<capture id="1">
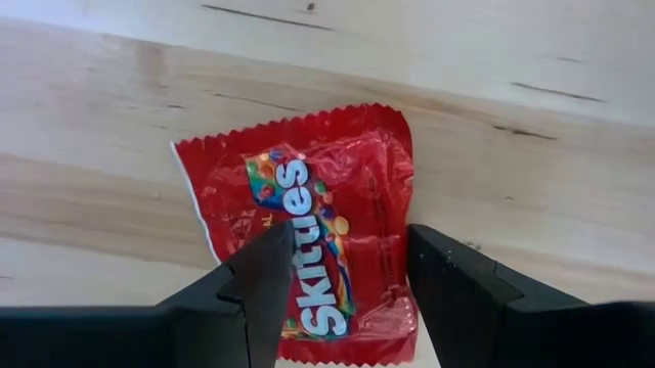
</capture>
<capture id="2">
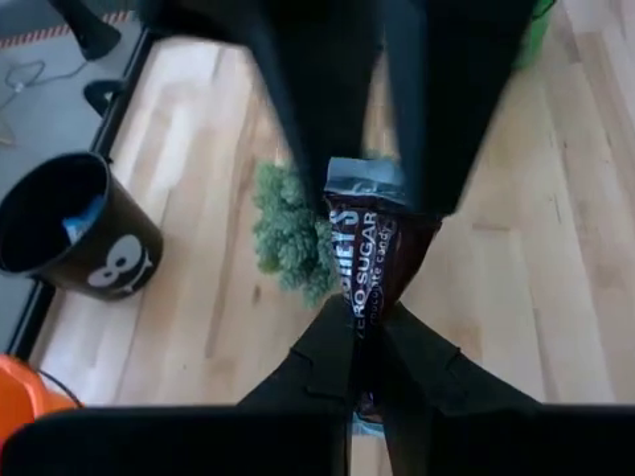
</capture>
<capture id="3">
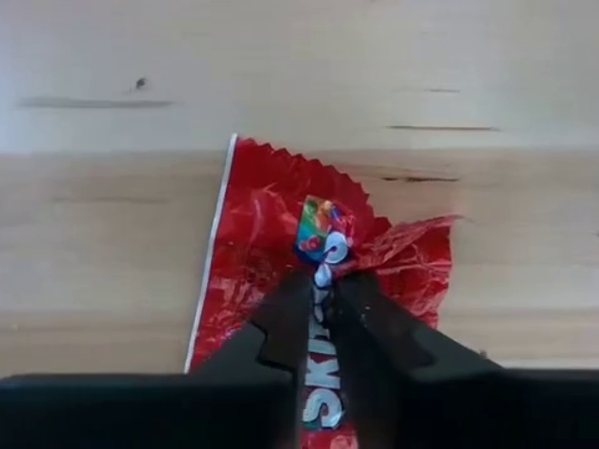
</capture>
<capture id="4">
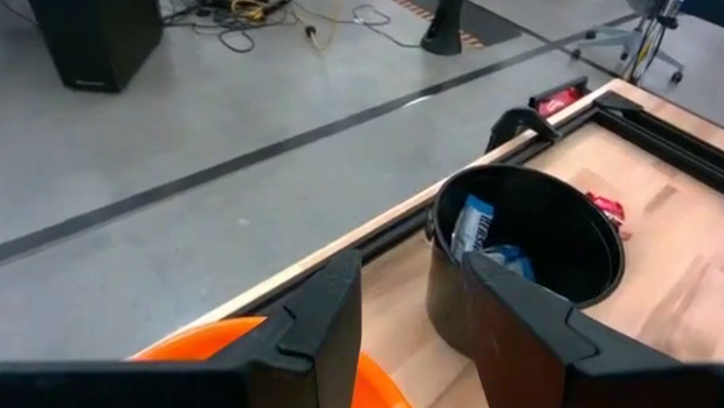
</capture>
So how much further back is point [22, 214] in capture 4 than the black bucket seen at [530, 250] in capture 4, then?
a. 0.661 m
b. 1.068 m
b
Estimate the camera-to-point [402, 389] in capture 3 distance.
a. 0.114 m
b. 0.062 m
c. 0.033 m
b
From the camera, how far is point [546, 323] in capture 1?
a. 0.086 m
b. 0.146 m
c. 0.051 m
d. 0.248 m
c
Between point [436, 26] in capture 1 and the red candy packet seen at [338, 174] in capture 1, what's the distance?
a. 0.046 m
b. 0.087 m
a
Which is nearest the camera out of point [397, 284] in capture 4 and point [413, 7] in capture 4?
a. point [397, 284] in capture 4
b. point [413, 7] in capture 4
a
